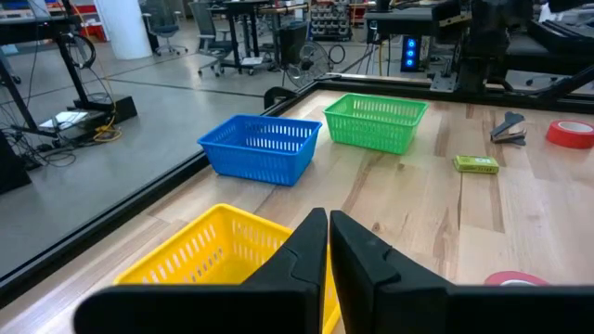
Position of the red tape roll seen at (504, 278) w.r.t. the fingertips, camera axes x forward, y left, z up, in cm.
(12.9, -15.5, -6.9)

